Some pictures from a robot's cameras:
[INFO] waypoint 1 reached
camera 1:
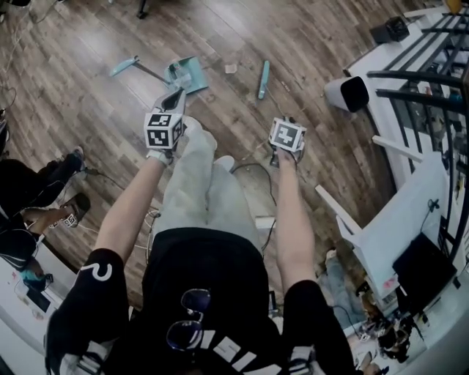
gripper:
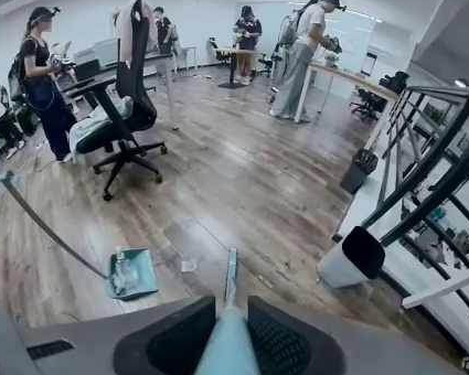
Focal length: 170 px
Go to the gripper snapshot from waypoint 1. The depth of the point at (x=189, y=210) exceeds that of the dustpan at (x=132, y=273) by 0.31 m.
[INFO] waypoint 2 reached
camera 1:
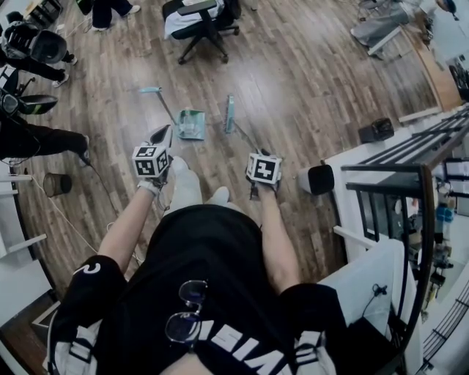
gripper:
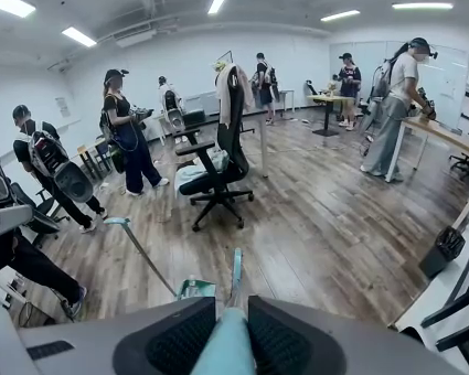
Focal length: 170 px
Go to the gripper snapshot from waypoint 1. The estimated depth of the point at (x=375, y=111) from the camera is 2.85 m.
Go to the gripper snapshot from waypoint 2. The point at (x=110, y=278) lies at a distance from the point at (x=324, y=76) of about 7.35 m.
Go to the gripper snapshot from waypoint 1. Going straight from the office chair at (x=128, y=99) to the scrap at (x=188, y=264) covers 1.05 m.
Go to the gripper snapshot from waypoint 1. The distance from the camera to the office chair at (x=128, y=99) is 0.91 m.
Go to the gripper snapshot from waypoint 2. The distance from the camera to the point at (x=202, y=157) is 1.04 m.
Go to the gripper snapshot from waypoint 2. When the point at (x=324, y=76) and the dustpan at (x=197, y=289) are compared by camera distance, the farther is the point at (x=324, y=76).
